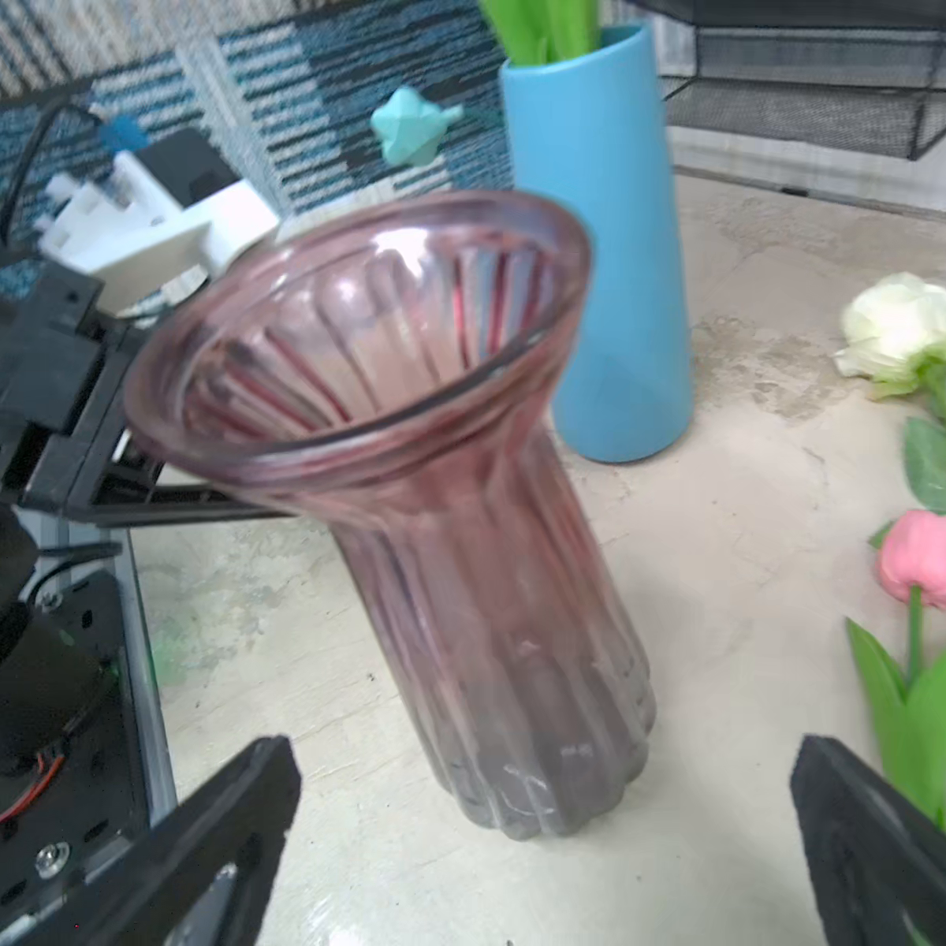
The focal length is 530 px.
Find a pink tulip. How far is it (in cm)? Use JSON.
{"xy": [929, 543], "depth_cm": 24.9}
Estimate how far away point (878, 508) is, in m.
0.307
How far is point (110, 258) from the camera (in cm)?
18.8
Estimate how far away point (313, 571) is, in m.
0.357
